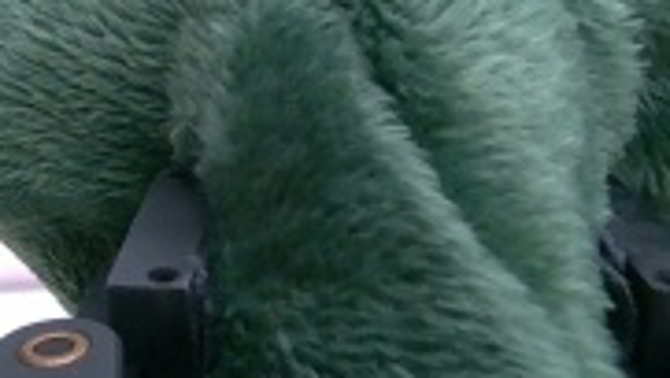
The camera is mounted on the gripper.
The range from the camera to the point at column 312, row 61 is 82 mm.
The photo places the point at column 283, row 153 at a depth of 82 mm.
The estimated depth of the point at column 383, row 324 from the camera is 74 mm.
